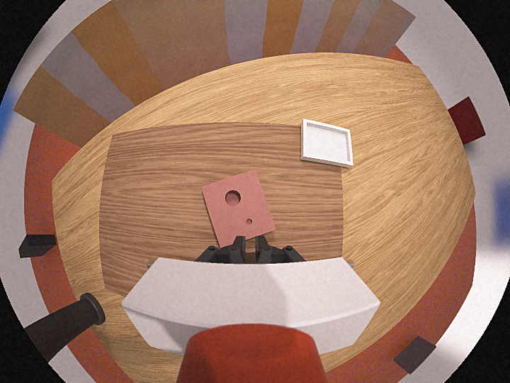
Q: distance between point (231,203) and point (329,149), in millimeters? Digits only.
196
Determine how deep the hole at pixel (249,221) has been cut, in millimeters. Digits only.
5
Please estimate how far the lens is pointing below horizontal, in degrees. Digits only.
81
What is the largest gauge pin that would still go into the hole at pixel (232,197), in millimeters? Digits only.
23
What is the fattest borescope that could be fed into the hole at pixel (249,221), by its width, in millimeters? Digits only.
9
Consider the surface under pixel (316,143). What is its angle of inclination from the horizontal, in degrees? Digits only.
0
